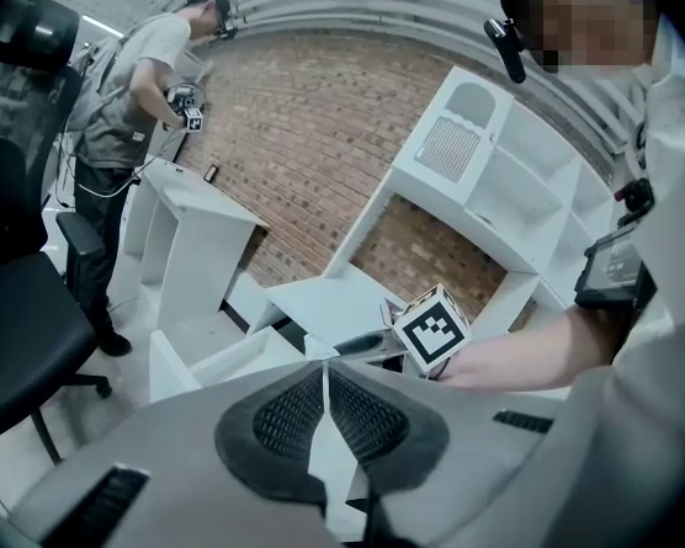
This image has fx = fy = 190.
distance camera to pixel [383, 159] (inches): 36.6
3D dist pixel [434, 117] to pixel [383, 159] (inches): 15.4
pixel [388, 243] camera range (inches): 37.9
